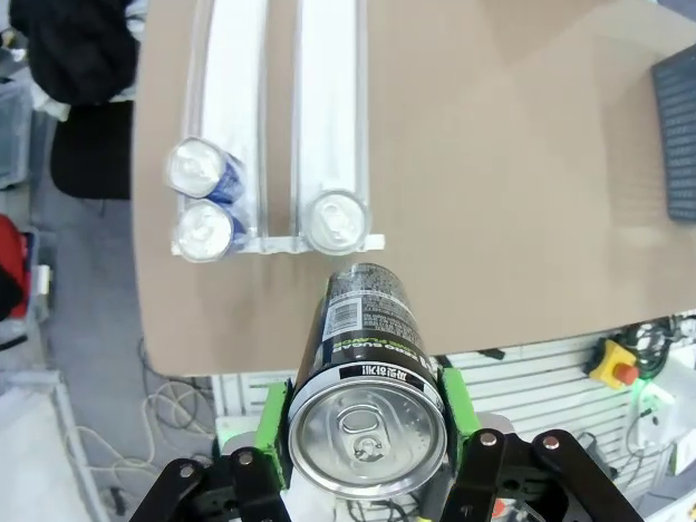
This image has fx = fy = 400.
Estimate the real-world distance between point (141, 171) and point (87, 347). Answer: Straight line: 48.5 inches.
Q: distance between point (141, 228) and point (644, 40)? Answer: About 33.3 inches apart.
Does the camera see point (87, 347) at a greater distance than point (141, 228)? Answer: Yes
